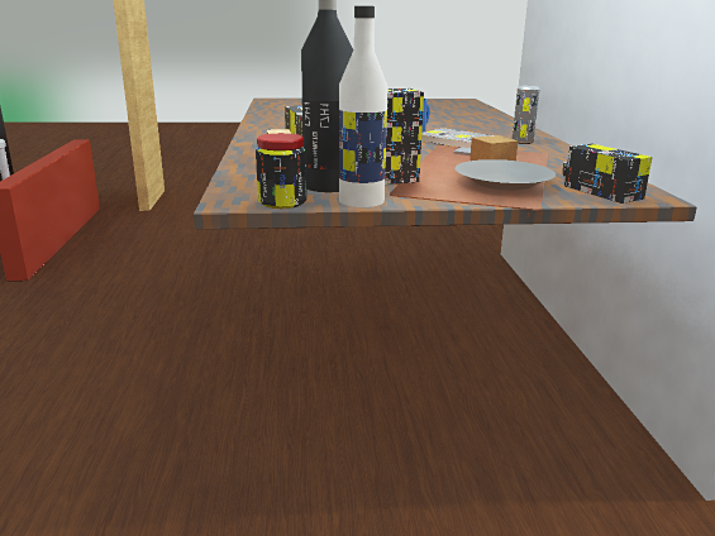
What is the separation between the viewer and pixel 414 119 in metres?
1.08

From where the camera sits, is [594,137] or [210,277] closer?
[594,137]

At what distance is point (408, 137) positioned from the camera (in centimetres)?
109.3

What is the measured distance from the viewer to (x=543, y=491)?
4.243 feet

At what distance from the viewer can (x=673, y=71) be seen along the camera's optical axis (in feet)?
4.38

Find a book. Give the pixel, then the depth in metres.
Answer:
(451, 137), 1.469 metres

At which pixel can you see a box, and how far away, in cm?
[494,148], 124.3 cm

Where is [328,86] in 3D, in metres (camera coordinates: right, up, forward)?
(-0.047, 0.297, 1.000)

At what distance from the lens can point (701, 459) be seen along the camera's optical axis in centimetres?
128.2

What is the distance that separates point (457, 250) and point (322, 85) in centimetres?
167.6

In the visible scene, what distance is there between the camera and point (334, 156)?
1.05 m

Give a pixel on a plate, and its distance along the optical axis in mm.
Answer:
(505, 173), 1186 mm

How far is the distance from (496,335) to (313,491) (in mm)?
855

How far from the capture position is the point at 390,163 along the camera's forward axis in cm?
110.1

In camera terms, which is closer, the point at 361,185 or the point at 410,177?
the point at 361,185

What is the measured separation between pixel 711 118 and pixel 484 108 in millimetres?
925

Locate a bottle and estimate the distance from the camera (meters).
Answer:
(323, 96), 1.007 meters

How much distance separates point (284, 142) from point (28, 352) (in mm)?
1275

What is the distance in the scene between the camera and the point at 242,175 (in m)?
1.18

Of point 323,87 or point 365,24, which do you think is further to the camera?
point 323,87

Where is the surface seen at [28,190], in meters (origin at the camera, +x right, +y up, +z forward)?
(-1.204, 0.286, 2.265)
